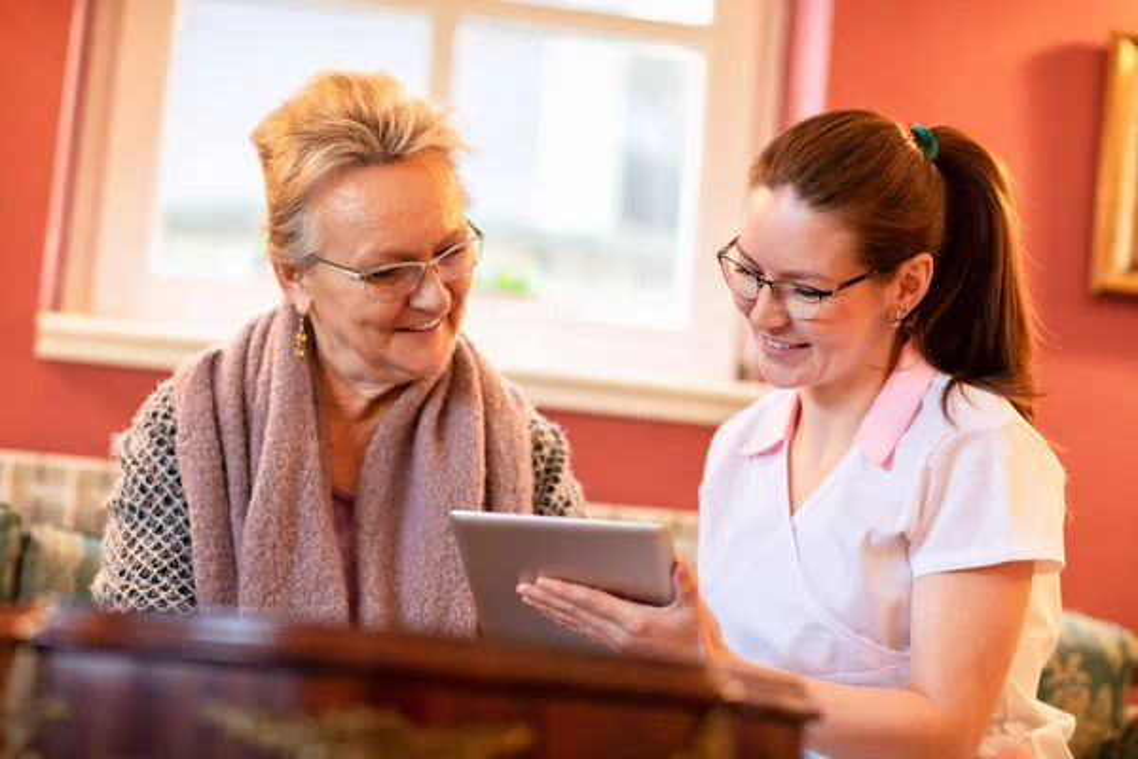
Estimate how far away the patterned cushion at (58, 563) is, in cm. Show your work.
Endpoints: (18, 563), (99, 562)
True size ~ 13.4 cm
Apparent size = sqrt((99 - 18)**2 + (563 - 562)**2) = 81 px
Focal length ~ 1420 px
Distance from the camera = focal length * true size / apparent size = 1420 * 13.4 / 81 = 234.9 cm
